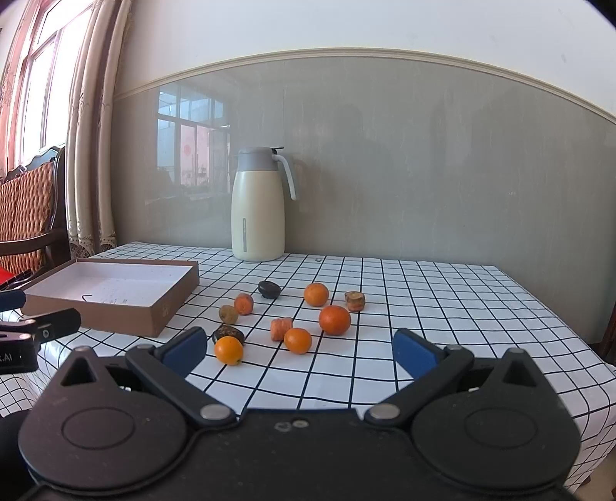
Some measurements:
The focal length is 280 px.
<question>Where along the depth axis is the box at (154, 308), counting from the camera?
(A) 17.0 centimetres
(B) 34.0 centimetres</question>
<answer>(B)</answer>
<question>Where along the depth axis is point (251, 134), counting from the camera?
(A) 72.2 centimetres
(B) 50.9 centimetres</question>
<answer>(A)</answer>
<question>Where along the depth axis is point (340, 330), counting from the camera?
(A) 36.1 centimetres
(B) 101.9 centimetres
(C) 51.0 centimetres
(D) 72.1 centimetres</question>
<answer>(A)</answer>
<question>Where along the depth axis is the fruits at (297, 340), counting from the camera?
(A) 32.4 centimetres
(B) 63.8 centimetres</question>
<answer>(A)</answer>
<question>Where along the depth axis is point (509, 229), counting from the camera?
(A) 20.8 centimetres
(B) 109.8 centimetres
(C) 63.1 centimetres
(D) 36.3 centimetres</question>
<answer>(C)</answer>
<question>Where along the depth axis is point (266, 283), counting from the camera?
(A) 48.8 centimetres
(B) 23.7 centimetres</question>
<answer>(A)</answer>
